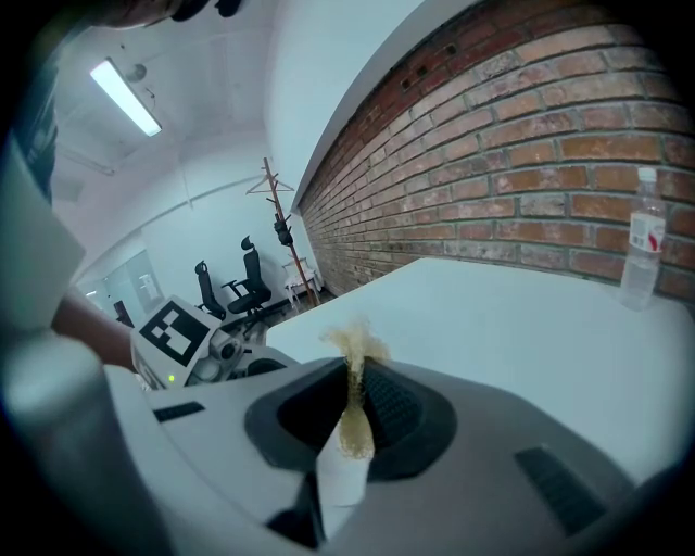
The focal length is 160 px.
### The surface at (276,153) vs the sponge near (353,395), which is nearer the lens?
sponge near (353,395)

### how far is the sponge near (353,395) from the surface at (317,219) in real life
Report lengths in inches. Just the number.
70.6

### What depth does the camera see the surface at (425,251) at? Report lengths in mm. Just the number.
607

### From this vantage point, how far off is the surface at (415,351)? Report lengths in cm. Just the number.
22.3

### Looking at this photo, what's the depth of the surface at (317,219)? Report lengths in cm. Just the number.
170.4

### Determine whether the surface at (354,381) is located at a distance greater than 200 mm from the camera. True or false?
False

